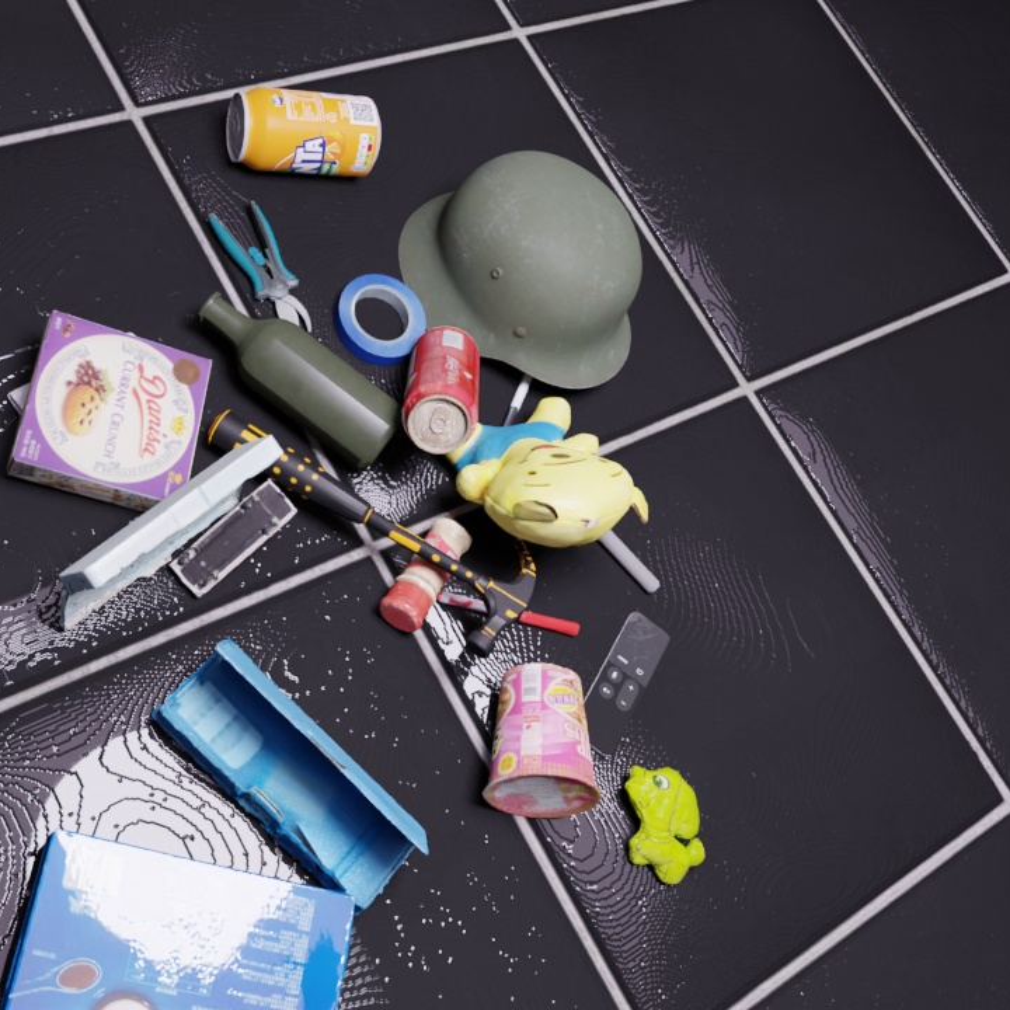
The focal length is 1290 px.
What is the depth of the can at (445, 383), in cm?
117.9
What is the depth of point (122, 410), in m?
1.082
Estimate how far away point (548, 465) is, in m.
1.118
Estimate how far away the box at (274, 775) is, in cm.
101.2
